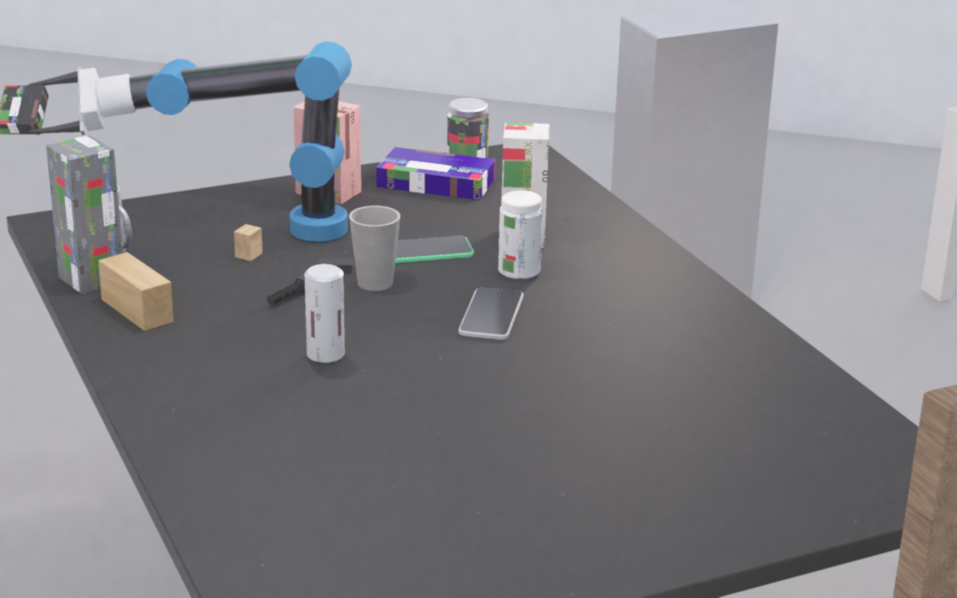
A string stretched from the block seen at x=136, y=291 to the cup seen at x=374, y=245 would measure 36 centimetres.
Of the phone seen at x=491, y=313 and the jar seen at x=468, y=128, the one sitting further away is the jar.
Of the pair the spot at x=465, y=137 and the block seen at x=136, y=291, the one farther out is the spot at x=465, y=137.
